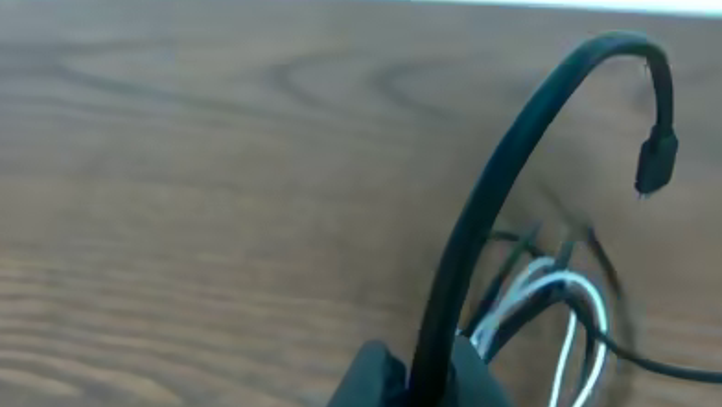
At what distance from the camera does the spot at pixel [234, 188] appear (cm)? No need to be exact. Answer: Depth: 43 cm.
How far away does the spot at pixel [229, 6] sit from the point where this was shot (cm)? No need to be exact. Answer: Around 52 cm.
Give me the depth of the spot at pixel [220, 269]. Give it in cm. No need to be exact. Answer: 41 cm or so.
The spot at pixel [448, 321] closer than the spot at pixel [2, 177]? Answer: yes
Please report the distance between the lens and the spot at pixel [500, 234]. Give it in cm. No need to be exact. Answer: Close to 40 cm.
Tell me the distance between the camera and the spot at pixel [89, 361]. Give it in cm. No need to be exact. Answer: Somewhere near 38 cm.
